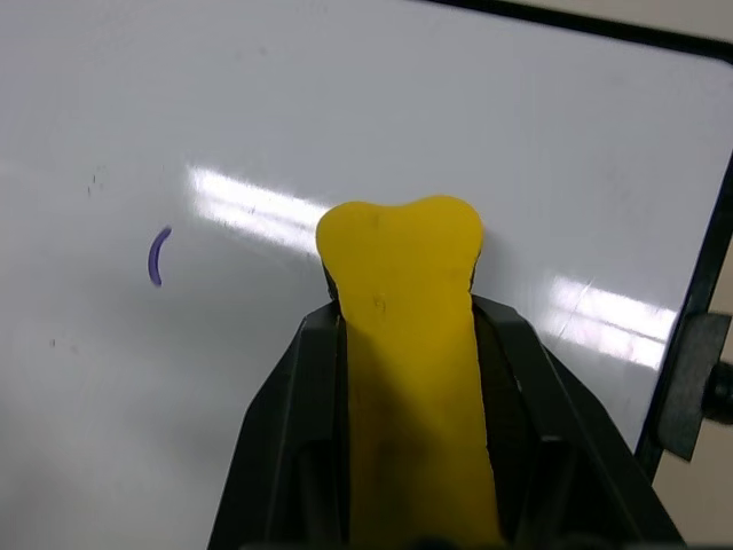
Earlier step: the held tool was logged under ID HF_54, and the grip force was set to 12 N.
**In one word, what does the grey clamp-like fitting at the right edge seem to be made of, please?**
Metal

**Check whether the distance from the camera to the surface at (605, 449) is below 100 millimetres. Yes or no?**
Yes

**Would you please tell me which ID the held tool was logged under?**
ID HF_54

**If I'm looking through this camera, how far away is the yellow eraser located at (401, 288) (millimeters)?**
89 millimetres

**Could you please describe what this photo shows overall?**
A black gripper holds a smooth yellow object with a two-lobed end over a shiny whiteboard. There is a short, curved purple mark to the left, along with a few tiny dark specks. The board's black frame and a dark clamp-like fitting are visible on the right, and overhead lights reflect off the surface.

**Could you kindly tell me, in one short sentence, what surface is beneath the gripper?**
It is a glossy whiteboard with a black frame.

